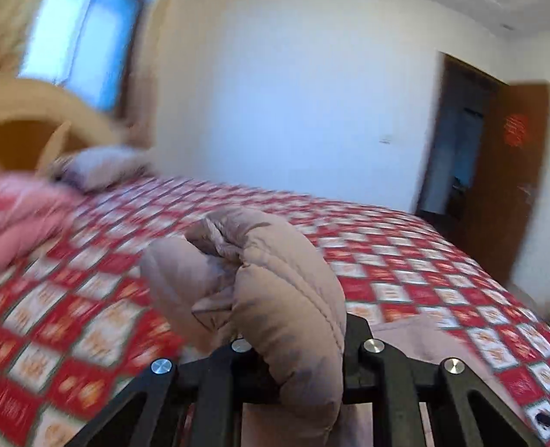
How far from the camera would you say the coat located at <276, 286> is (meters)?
Roughly 0.076 m.

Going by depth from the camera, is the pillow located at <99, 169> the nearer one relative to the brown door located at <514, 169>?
Yes.

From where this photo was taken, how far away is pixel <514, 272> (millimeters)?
Roughly 1666 mm.

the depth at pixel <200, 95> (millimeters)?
Roughly 2027 mm.

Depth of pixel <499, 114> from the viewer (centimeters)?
Roughly 182.5 cm.

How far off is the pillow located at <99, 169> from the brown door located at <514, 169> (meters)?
Roughly 3.078 m.

